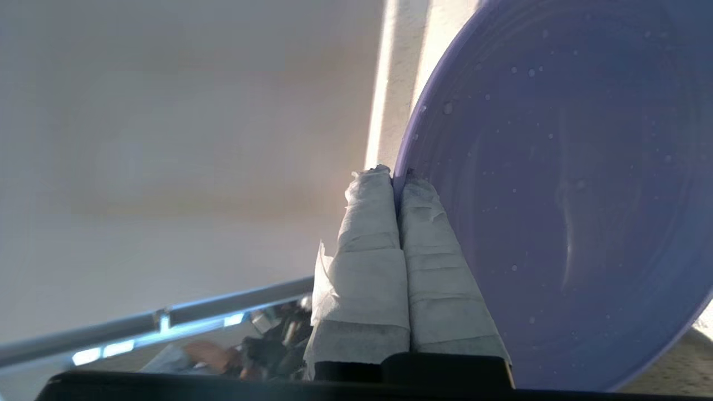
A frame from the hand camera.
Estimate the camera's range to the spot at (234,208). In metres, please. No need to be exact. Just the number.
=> 0.43
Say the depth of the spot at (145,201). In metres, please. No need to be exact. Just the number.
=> 0.38
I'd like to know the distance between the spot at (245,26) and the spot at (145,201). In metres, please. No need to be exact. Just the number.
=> 0.21
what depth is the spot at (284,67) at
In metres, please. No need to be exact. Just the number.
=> 0.38
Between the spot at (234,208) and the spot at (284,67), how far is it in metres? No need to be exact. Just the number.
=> 0.17
